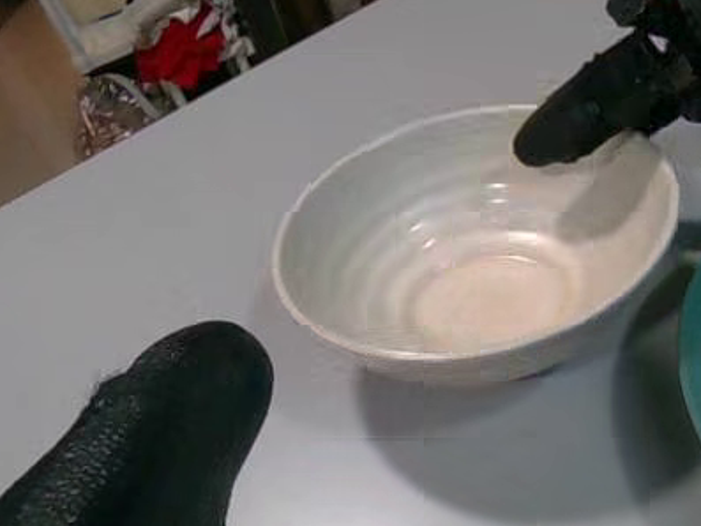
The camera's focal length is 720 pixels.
Depth estimate for the point at (188,135), please. Answer: 20.6 inches.
Is the point at (73,297) nearer to the point the photo was taken from than the point at (583,293)? (yes/no) Answer: No.
Which has the larger distance to the camera, the point at (376,315) or the point at (378,362)? Answer: The point at (376,315).
What distance is the point at (675,75) from the camera at? Answer: 9.8 inches.
What's the depth of the point at (435,195) in this frame? Answer: 13.7 inches.
